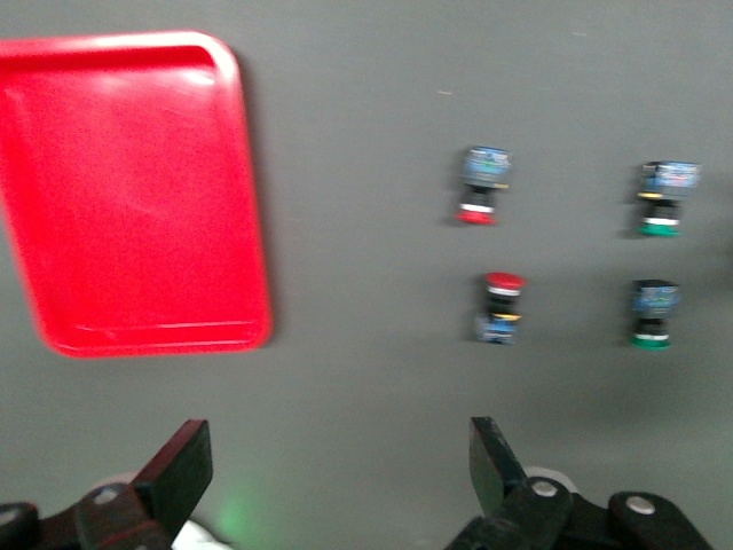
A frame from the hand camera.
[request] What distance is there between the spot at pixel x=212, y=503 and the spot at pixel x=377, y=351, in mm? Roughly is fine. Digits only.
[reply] 324
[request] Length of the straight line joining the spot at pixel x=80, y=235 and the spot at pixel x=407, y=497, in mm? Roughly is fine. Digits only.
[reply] 524
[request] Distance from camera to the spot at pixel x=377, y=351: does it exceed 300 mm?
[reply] yes
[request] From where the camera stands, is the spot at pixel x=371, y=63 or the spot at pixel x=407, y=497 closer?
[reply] spot at pixel x=371, y=63
